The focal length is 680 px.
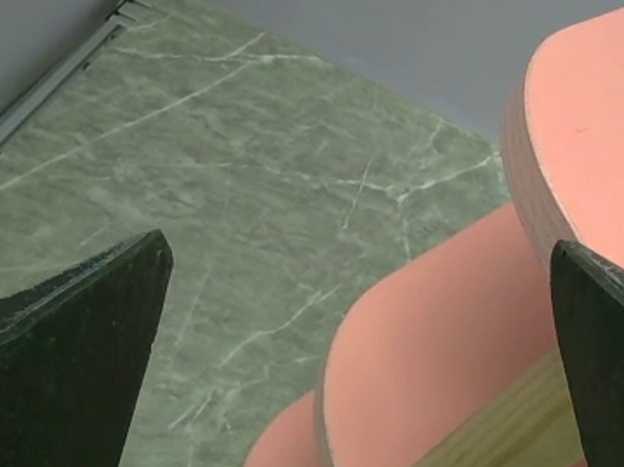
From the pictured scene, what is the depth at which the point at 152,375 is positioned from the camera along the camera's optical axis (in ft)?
1.615

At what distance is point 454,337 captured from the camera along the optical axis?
13.55 inches

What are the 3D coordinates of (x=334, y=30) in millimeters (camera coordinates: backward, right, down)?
(-743, 25, -226)

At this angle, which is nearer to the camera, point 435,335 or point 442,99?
point 435,335

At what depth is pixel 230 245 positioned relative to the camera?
57.8cm

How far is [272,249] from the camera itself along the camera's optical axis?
58.9 cm

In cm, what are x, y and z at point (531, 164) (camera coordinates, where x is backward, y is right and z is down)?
(-17.8, 5.9, -1.9)

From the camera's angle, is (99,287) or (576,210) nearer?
(99,287)

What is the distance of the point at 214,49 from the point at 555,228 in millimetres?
606

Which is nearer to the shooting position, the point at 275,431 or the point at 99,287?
the point at 99,287

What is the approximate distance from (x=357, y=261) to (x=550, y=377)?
16.70 inches

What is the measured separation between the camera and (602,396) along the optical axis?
110mm

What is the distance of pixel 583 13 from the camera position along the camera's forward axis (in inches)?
25.38

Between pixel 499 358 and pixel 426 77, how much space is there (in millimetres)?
479

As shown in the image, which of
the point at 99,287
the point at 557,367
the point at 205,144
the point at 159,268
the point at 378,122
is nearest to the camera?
the point at 99,287

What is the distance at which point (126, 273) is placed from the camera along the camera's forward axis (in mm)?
133

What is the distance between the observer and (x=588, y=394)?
118 mm

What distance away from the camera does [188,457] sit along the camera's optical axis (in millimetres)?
468

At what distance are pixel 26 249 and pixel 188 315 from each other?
0.412ft

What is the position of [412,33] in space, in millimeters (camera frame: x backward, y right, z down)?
(-718, 109, -217)

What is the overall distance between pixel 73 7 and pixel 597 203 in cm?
59.7

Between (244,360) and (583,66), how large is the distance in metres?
0.369

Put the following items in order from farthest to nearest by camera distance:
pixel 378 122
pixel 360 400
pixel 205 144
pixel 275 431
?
pixel 378 122 → pixel 205 144 → pixel 275 431 → pixel 360 400
